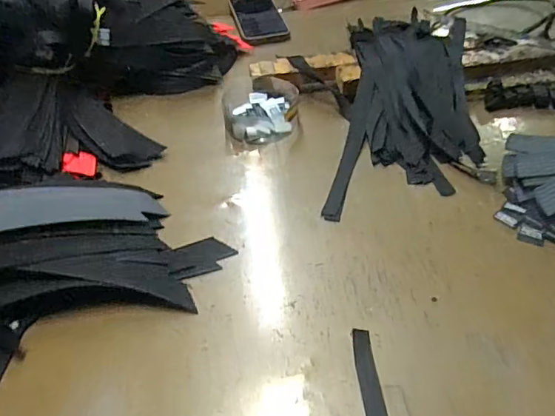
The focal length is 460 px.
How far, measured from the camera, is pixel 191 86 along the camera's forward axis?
0.666 meters

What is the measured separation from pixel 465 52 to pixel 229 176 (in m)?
0.378

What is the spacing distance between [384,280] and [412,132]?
0.212 metres

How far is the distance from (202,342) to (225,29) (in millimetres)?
550

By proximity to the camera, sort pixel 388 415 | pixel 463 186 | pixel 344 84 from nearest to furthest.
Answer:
pixel 388 415 → pixel 463 186 → pixel 344 84

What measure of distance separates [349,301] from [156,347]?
0.177 metres

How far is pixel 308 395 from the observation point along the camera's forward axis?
1.206ft

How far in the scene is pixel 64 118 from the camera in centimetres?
56.8

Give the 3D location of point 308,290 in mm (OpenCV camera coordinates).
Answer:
(29, 78, 433)

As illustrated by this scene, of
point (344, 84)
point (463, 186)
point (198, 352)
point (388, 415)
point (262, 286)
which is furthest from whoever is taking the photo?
point (344, 84)

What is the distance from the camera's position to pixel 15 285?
0.421m

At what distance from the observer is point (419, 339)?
394mm

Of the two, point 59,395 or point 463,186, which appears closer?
point 59,395

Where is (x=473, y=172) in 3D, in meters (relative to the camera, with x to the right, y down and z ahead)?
(0.226, -0.041, 0.530)

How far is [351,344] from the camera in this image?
392 millimetres

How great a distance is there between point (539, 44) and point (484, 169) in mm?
250

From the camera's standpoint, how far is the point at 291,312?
16.39 inches

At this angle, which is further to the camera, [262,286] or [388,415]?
[262,286]

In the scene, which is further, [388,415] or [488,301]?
[488,301]

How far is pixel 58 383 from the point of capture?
0.384 meters

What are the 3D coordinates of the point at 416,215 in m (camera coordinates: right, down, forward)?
(0.148, 0.008, 0.488)

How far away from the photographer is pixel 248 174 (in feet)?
1.809

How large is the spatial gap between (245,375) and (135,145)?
32.9 centimetres
